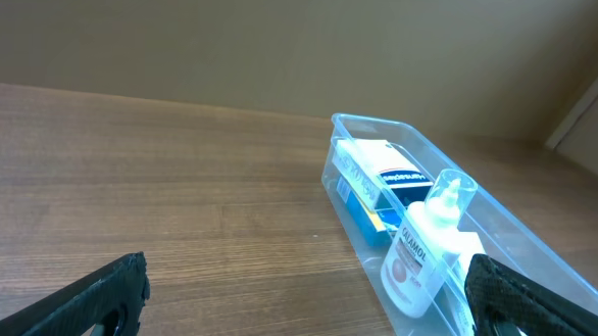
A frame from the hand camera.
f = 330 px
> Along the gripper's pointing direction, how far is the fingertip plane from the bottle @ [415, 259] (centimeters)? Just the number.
13.8
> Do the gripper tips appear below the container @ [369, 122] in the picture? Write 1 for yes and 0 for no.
1
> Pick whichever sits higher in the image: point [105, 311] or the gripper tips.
the gripper tips
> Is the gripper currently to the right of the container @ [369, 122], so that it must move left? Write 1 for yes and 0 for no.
0
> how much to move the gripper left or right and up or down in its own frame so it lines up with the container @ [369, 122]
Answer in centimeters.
8.3 right, then 8.9 down
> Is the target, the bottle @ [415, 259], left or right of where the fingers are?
right
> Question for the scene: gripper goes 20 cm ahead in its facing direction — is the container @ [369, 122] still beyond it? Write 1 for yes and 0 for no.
1
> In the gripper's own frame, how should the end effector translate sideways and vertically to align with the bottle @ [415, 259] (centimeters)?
8.9 right, then 12.9 down
